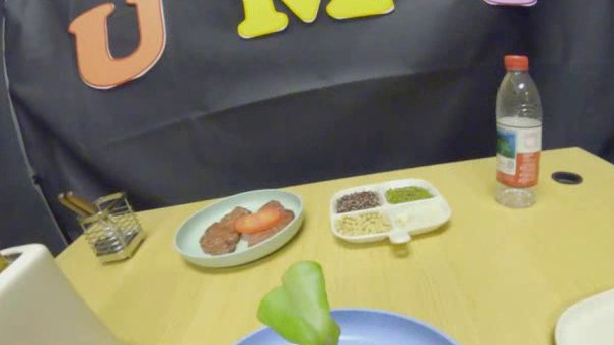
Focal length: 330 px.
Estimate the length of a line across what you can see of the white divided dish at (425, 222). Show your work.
Physical size ~ 16.6 cm
Edge pixels: (329, 220), (449, 205)
Apparent size = sqrt((449 - 329)**2 + (220 - 205)**2) = 121 px
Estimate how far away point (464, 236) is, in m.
0.371
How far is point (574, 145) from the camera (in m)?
0.677
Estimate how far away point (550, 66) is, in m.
0.590
